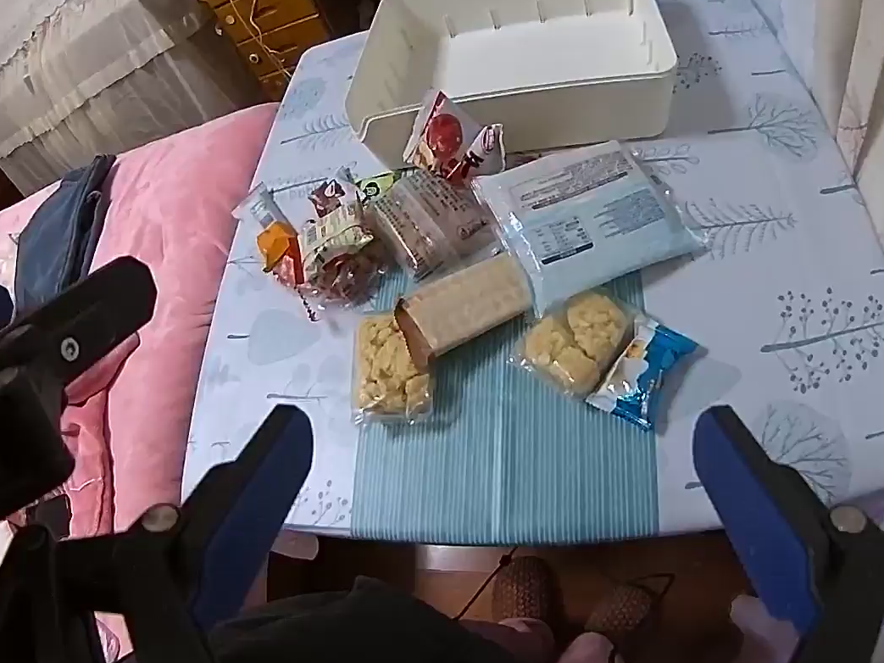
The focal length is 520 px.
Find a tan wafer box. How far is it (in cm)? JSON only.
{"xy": [464, 310], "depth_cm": 39.0}
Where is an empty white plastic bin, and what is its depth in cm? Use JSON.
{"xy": [514, 64], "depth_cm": 57.1}
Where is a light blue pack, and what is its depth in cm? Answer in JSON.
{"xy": [586, 213], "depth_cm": 40.1}
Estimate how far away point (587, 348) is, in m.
0.358
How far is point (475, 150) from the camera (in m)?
0.416
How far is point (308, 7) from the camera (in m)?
1.299
